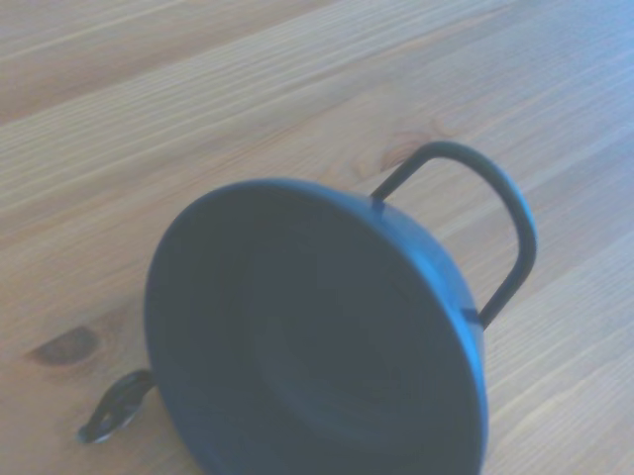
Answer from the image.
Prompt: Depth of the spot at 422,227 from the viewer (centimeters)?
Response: Approximately 30.9 centimeters.

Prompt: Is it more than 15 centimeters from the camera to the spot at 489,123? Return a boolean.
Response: True

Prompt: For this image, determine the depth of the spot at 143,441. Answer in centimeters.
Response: Its depth is about 24.9 centimeters.

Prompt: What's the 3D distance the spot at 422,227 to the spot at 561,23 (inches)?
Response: They're about 7.1 inches apart.

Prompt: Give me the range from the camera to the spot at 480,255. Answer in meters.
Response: 0.308 meters, roughly.

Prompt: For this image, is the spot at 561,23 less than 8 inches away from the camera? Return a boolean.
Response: False

